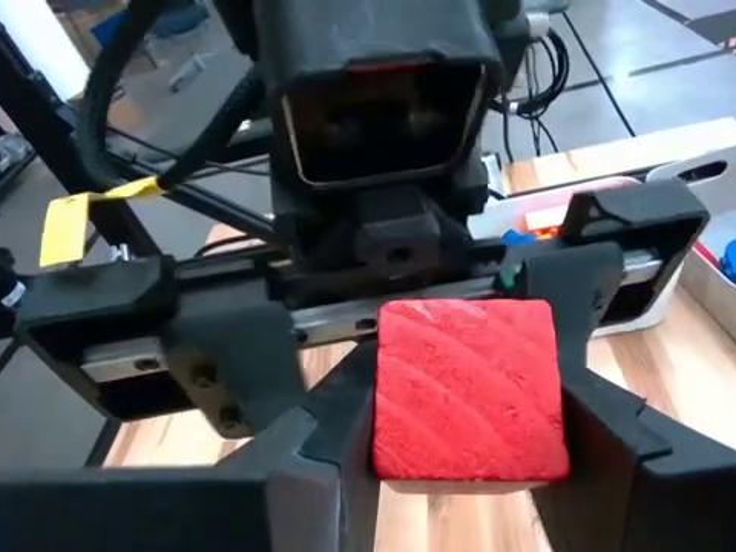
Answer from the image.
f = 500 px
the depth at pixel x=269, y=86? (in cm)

Approximately 10.5cm.

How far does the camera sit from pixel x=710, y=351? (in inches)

Approximately 15.7in.

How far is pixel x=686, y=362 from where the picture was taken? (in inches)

Approximately 15.7in.

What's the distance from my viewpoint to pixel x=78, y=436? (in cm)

Approximately 174.9cm.

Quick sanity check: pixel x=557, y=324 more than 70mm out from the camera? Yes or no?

Yes.

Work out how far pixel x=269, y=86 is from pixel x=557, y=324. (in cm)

Approximately 8.9cm.

